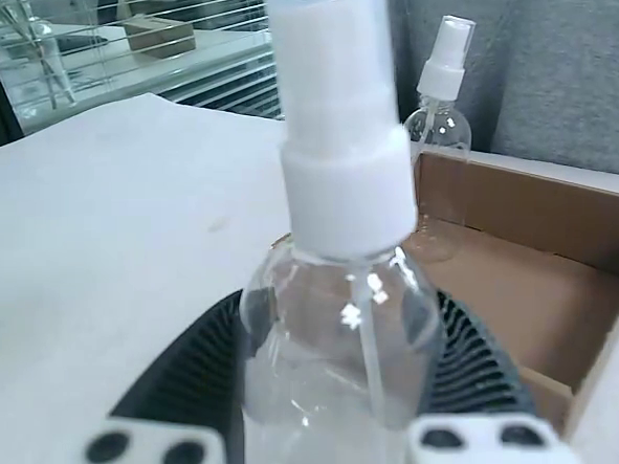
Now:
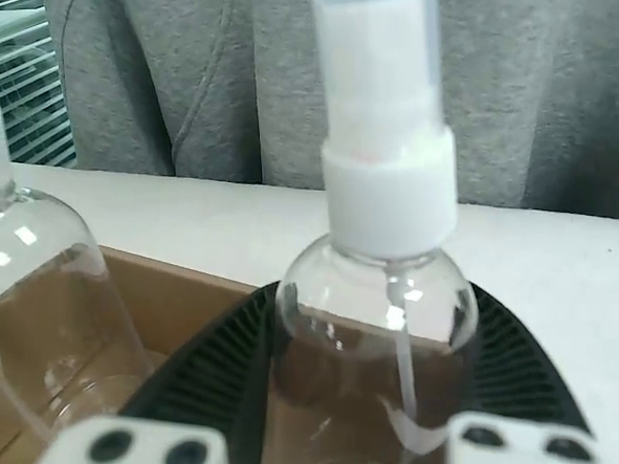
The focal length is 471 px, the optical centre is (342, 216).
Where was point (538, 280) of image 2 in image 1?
out of view
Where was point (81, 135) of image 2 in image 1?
hidden
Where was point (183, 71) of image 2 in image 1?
hidden
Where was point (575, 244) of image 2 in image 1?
out of view
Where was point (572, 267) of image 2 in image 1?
out of view
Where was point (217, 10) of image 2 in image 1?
[491, 36]
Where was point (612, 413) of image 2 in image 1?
out of view
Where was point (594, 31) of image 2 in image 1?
out of view
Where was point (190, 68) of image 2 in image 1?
hidden
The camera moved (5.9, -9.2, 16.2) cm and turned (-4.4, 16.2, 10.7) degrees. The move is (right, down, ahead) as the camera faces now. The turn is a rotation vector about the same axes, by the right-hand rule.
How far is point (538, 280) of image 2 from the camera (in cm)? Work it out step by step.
Match in image 1: out of view, so can't triangulate
Estimated depth ≈ 25.9 cm
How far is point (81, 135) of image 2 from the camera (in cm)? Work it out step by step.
Match in image 1: hidden, so can't triangulate
Estimated depth ≈ 41.0 cm
